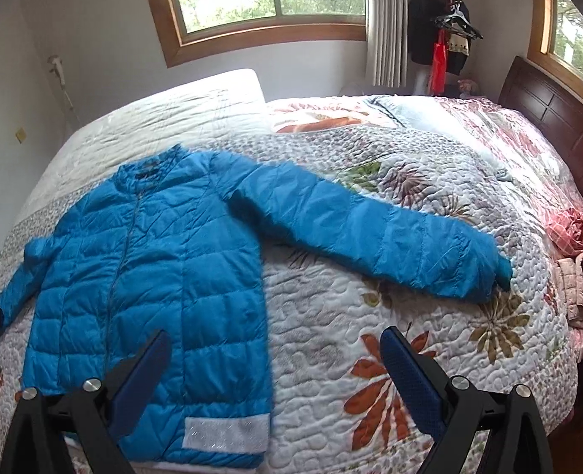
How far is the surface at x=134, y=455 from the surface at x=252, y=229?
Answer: 14.0 inches
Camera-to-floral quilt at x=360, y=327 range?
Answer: 11.9 inches
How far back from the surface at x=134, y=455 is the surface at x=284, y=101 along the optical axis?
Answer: 44.6 inches
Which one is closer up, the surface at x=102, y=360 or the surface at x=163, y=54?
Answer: the surface at x=102, y=360
